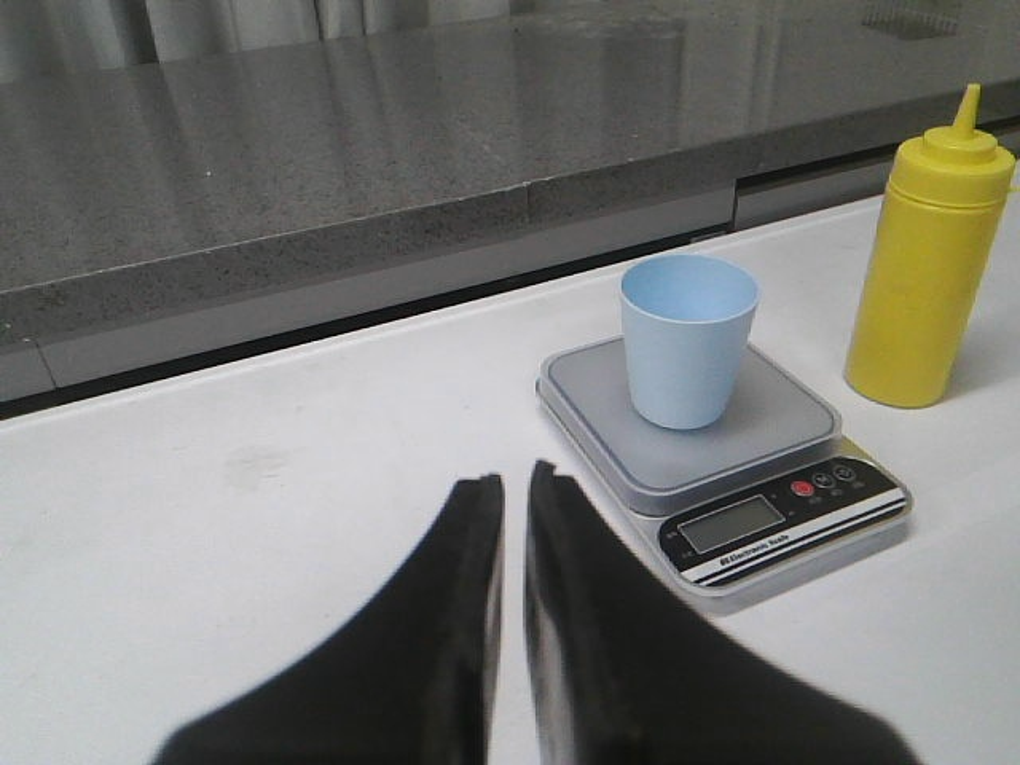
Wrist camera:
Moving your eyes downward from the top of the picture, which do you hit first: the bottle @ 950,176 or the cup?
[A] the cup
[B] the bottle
B
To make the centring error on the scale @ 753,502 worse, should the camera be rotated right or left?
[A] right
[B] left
B
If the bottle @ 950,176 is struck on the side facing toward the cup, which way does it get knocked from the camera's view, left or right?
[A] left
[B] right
B
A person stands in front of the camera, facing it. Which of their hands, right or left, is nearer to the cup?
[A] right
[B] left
B
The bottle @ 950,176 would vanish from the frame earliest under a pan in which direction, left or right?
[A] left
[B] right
A
